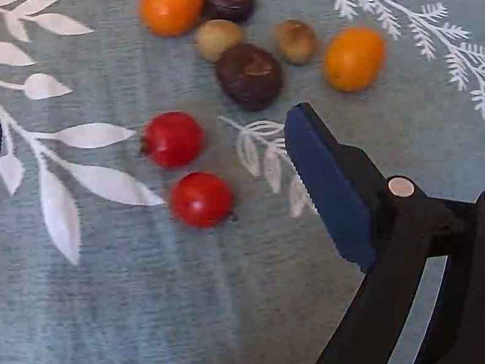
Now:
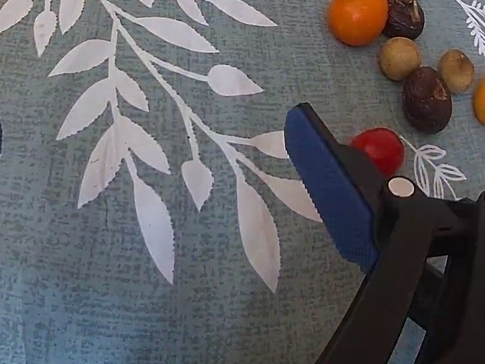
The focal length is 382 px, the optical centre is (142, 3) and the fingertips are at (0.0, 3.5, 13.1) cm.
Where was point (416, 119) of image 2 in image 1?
[232, 97]
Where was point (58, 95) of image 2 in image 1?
out of view
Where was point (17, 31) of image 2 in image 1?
out of view
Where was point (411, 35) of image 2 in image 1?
[234, 15]
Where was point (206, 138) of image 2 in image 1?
[19, 137]
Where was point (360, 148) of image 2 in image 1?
[153, 133]
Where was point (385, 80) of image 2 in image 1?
[205, 64]
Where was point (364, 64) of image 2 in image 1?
[185, 51]
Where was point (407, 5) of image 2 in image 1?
out of view
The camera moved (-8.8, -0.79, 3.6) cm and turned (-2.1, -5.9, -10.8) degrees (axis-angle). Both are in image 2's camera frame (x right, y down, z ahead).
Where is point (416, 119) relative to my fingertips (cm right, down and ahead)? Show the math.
Same point in image 1: (232, 97)
Lens distortion: too large to triangulate
Depth: about 15.7 cm
Right of the camera: about 14.5 cm
Down from the camera: about 6.1 cm
Offset = (right, down, depth) - fingertips = (14.5, 6.1, 15.7) - (0.0, 3.5, 13.1) = (14.5, 2.6, 2.6) cm
Would the fingertips close on that exact spot? no
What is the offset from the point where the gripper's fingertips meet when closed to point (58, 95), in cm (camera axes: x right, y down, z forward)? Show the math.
Same point in image 1: out of view, so can't triangulate
Depth: about 17.3 cm
Right of the camera: about -3.9 cm
Down from the camera: about 4.3 cm
Offset = (right, down, depth) - fingertips = (-3.9, 4.3, 17.3) - (0.0, 3.5, 13.1) = (-3.9, 0.8, 4.2) cm
Would the fingertips close on that exact spot? no
